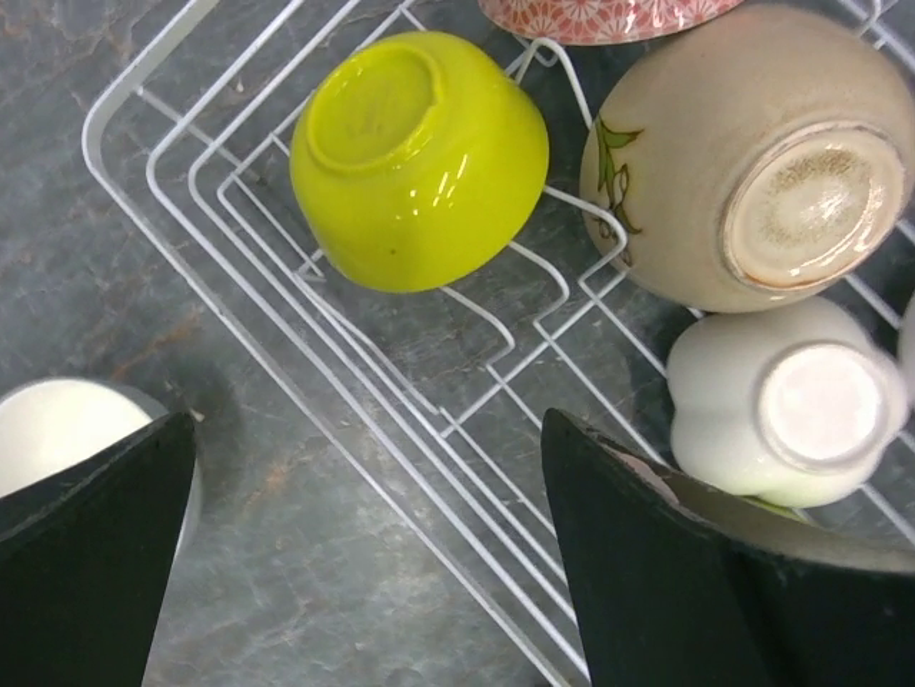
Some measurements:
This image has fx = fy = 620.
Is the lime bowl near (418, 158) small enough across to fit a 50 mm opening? No
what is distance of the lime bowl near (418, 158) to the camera 224 mm
